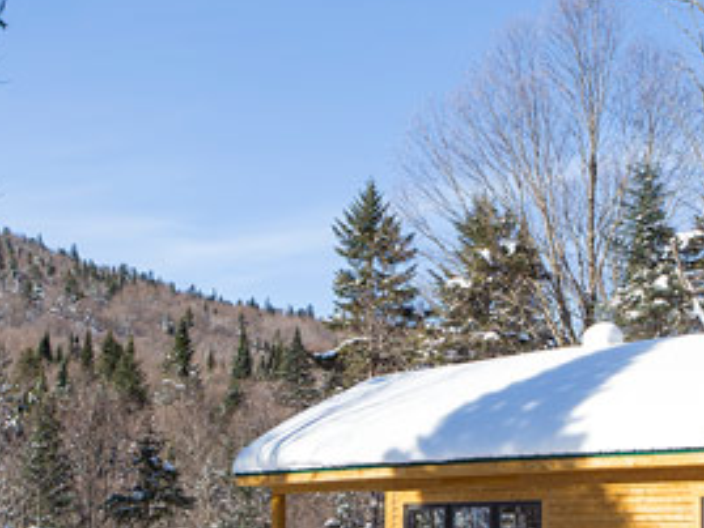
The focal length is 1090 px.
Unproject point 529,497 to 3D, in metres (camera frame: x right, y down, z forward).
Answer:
(2.12, 2.79, 12.79)

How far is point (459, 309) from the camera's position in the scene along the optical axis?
27.6 metres

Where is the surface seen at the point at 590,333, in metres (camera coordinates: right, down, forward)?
(3.50, 1.02, 15.89)

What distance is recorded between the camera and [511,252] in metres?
25.6

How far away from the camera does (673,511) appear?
450 inches

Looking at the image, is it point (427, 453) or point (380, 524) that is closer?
point (427, 453)

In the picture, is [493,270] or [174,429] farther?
[174,429]

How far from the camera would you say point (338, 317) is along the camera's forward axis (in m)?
32.9

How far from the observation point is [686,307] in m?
28.4

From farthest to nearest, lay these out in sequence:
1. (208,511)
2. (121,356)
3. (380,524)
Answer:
(121,356)
(208,511)
(380,524)

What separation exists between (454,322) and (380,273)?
4.37 metres

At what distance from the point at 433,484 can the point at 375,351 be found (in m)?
16.8

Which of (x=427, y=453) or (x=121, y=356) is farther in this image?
(x=121, y=356)

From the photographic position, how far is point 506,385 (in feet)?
47.8

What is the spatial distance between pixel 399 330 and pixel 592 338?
15812mm

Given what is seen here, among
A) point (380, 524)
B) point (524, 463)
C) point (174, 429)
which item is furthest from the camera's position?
point (174, 429)

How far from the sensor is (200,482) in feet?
143

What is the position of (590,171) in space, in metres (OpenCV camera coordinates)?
(5.33, -2.06, 24.43)

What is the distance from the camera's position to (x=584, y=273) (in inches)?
980

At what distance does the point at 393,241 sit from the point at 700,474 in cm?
2112

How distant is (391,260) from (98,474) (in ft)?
51.8

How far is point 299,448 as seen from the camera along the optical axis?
14.9 m

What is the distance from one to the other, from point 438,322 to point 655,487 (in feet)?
59.4
